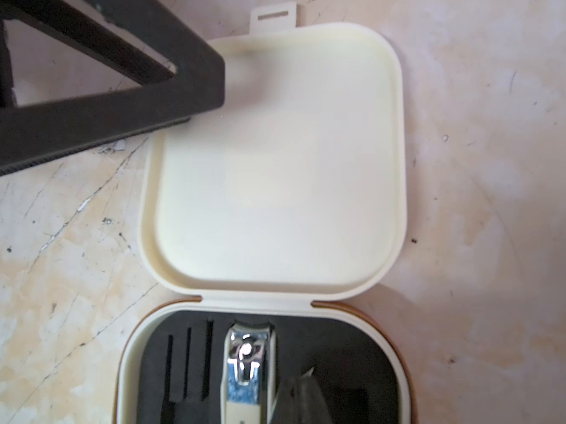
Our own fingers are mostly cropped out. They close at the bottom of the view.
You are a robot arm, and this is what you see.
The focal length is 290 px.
* **left or right from the fingertips to the silver clipper at 247,388:** left
* **measured depth of the silver clipper at 247,388:** 10 cm
